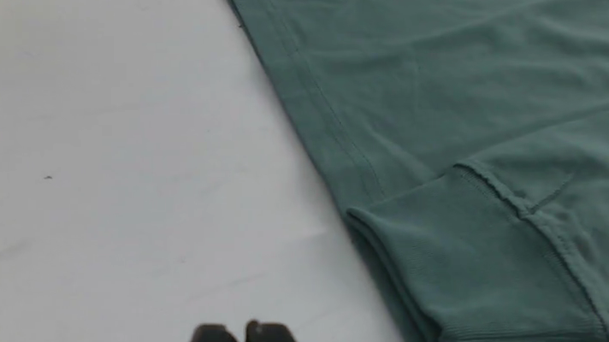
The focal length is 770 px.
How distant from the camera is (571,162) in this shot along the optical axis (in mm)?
339

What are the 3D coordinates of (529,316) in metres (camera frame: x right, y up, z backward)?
(0.075, -0.049, -0.267)

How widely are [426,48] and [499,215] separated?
141 millimetres

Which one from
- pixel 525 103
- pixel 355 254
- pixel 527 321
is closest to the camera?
pixel 527 321

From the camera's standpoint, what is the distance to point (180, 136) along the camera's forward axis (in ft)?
1.24

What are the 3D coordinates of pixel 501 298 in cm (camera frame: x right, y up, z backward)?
(6.8, -4.4, -27.6)

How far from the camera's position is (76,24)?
0.48m

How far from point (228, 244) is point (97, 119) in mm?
124

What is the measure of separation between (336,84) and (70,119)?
140 mm

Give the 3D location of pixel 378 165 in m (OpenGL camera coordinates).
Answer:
(0.033, 0.002, -0.350)

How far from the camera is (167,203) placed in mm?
340

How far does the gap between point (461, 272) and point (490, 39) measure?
0.573ft

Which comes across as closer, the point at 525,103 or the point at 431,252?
the point at 431,252

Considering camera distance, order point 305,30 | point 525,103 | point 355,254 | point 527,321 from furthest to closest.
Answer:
point 305,30
point 525,103
point 355,254
point 527,321

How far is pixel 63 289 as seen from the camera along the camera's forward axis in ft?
0.99

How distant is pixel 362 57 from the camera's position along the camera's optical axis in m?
0.42

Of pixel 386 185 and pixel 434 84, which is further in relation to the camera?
pixel 434 84

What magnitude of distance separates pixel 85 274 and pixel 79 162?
7.7cm

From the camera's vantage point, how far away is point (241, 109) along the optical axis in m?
0.39

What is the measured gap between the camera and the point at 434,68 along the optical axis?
407 mm

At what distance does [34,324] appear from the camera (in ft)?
0.95

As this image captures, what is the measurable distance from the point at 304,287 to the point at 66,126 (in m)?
0.17

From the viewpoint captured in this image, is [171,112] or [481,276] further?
[171,112]
